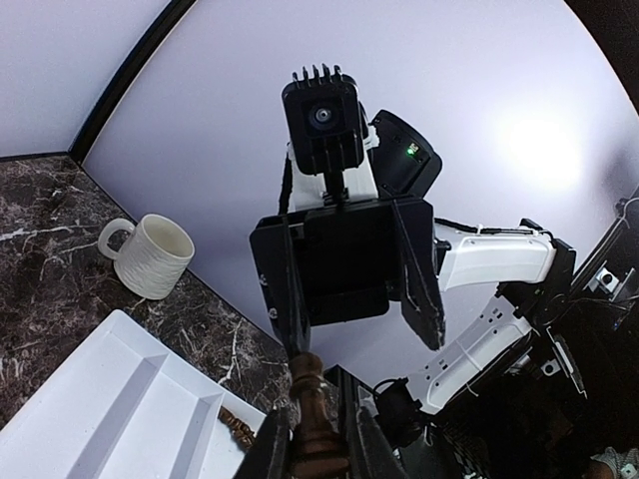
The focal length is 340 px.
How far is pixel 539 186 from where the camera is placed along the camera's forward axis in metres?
0.587

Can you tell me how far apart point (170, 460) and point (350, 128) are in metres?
0.336

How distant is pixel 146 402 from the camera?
0.311 meters

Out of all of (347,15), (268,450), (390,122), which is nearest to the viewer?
(268,450)

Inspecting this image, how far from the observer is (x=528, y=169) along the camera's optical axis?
580 mm

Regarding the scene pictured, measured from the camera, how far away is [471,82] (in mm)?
549

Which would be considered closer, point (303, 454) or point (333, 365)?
point (303, 454)

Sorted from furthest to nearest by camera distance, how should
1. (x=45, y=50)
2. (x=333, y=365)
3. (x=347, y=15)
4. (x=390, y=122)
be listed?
(x=333, y=365) → (x=347, y=15) → (x=45, y=50) → (x=390, y=122)

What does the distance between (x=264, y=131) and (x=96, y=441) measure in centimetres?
53.7

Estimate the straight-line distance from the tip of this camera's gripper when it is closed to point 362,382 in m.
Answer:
0.695

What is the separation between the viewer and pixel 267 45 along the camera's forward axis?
0.558 metres

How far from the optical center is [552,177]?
579mm

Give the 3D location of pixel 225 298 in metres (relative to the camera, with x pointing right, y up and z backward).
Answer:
(-0.174, -0.117, -0.674)

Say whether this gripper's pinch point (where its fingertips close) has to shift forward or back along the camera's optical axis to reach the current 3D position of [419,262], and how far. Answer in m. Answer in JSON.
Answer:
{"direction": "forward", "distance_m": 0.054}

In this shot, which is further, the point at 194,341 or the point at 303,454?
the point at 194,341

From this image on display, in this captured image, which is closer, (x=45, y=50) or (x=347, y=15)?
(x=45, y=50)

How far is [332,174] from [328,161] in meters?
0.018

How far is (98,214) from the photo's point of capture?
19.61 inches

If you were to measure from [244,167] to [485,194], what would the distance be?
462 mm

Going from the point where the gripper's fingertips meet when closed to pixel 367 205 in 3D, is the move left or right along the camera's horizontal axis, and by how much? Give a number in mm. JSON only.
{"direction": "right", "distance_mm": 29}

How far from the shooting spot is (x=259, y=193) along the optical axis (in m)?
0.625

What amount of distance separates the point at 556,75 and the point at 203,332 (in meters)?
0.825

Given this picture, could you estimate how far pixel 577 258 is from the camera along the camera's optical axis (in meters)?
0.617

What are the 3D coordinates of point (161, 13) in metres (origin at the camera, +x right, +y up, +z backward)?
(-0.289, 0.439, -0.517)

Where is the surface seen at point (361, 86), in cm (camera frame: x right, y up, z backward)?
(9.1, 27.6, -56.6)

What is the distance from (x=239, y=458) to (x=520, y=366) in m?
0.672

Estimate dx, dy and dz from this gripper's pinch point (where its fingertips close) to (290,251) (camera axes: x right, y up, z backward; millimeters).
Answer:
(-12, 49, -72)
